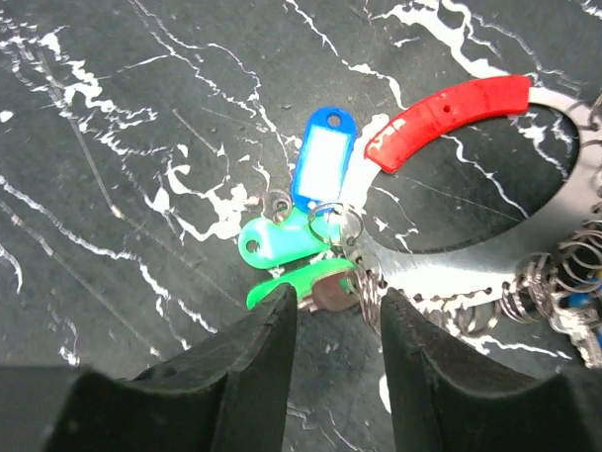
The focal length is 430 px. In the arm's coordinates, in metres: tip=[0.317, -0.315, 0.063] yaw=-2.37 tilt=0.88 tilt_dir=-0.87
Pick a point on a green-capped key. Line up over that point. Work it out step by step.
Green-capped key: pixel (302, 276)
Going straight down, the gripper lands at: (330, 283)
Offset right in the picture ≈ -0.011 m
Offset up in the picture ≈ 0.003 m
Picture right, in the arm's axes = (cos(yaw), sin(yaw)) = (cos(-2.37), sin(-2.37)) = (-0.717, -0.697)
Picture up, in the arm's axes = (-sin(yaw), cos(yaw)) = (0.697, -0.717)
Move = offset right * picture right + offset up * picture up = -0.011 * (-0.717, -0.697) + 0.003 * (0.697, -0.717) = (0.010, 0.006) m
Target = tip + move = (0.317, -0.315) + (0.010, 0.006) = (0.327, -0.309) m
Distance to move = sqrt(0.010^2 + 0.006^2) = 0.012 m
Already lined up (within 0.02 m)? 0.012 < 0.02, so yes
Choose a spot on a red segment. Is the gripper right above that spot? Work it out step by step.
Red segment: pixel (477, 99)
Going straight down, the gripper lands at: (330, 283)
Offset right in the picture ≈ 0.065 m
Offset up in the picture ≈ 0.080 m
Picture right, in the arm's axes = (cos(yaw), sin(yaw)) = (cos(-2.37), sin(-2.37)) = (-0.717, -0.697)
Picture up, in the arm's axes = (-sin(yaw), cos(yaw)) = (0.697, -0.717)
Move = offset right * picture right + offset up * picture up = 0.065 * (-0.717, -0.697) + 0.080 * (0.697, -0.717) = (0.009, -0.103) m
Target = tip + move = (0.317, -0.315) + (0.009, -0.103) = (0.326, -0.418) m
Distance to move = sqrt(0.009^2 + (-0.103)^2) = 0.103 m
Lined up (within 0.02 m)? 0.103 >= 0.02, so no
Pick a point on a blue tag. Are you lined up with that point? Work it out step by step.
Blue tag: pixel (331, 126)
Going straight down, the gripper lands at: (330, 283)
Offset right in the picture ≈ 0.000 m
Offset up in the picture ≈ 0.068 m
Picture right, in the arm's axes = (cos(yaw), sin(yaw)) = (cos(-2.37), sin(-2.37)) = (-0.717, -0.697)
Picture up, in the arm's axes = (-sin(yaw), cos(yaw)) = (0.697, -0.717)
Move = offset right * picture right + offset up * picture up = 0.000 * (-0.717, -0.697) + 0.068 * (0.697, -0.717) = (0.047, -0.049) m
Target = tip + move = (0.317, -0.315) + (0.047, -0.049) = (0.364, -0.364) m
Distance to move = sqrt(0.047^2 + (-0.049)^2) = 0.068 m
Lined up (within 0.02 m)? 0.068 >= 0.02, so no
